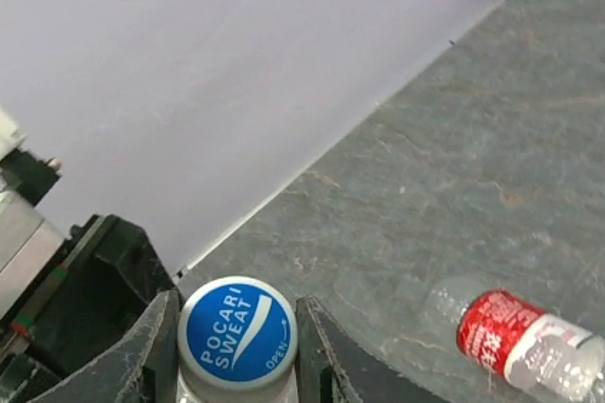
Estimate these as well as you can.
### Which one is physically more compact, the blue logo or the red label?
(a) the blue logo (b) the red label
a

### left or right: which way does the blue logo go to reach the red label?
(a) right (b) left
a

### Across the image, toward the blue logo, which way does the bottle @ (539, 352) need to go? Left or right?
(a) left (b) right
a

### Does sliding the blue logo across to the bottle bring it closer to the camera or take it farther from the camera?
(a) closer (b) farther
b

